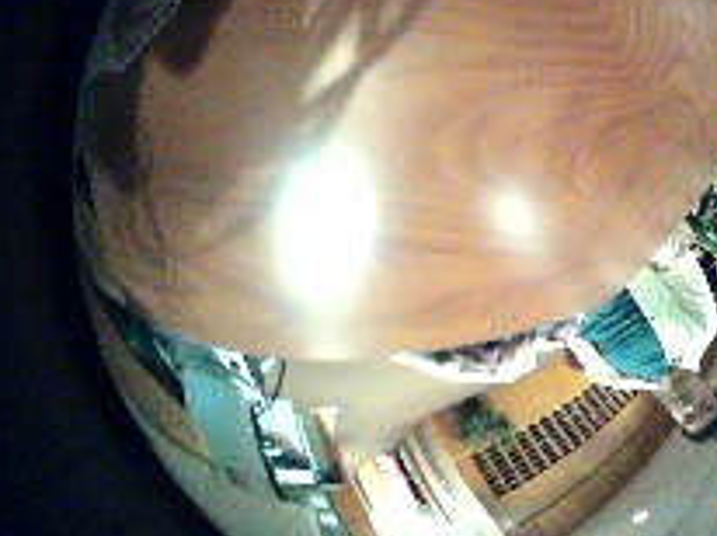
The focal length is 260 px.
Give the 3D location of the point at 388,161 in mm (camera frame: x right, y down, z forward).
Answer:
(8, -35, 90)

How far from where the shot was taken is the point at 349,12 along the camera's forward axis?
0.055 metres

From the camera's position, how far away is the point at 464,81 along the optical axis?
0.065 metres

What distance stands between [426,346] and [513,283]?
0.084 m

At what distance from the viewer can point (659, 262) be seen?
16.93 inches

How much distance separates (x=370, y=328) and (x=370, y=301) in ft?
0.098

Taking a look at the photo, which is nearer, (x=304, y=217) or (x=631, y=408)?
(x=304, y=217)

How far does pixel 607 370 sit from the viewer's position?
2.072 ft

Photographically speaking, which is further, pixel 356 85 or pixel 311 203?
pixel 311 203

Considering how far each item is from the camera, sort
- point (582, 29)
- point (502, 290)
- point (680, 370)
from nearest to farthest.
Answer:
point (582, 29), point (502, 290), point (680, 370)

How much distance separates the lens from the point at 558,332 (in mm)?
583

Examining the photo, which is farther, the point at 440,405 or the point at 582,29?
the point at 440,405

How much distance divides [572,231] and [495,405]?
5.115 m

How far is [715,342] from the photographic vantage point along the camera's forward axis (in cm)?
218.1

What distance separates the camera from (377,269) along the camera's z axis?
0.436ft

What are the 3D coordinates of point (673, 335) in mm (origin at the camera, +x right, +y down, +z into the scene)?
(752, 288, 375)

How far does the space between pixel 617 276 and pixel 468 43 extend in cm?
32.3

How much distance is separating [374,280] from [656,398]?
6.589 m

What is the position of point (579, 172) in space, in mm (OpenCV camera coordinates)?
(104, -44, 91)

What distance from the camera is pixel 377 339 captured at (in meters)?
0.187

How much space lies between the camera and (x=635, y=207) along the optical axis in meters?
0.117

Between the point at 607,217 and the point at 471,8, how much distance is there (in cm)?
16.8

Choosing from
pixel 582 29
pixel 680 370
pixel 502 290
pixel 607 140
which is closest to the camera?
pixel 582 29
